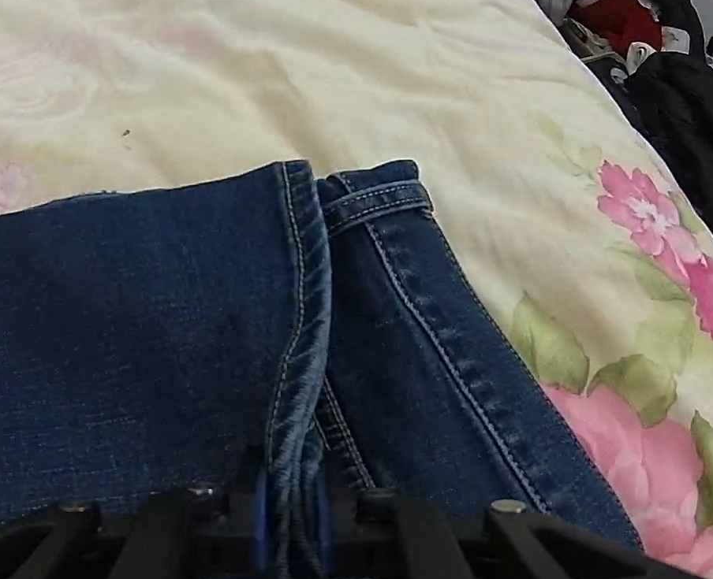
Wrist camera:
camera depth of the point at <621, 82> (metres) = 1.446
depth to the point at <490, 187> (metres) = 0.296
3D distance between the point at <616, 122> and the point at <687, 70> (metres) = 1.291
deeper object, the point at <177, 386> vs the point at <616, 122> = point at <616, 122>
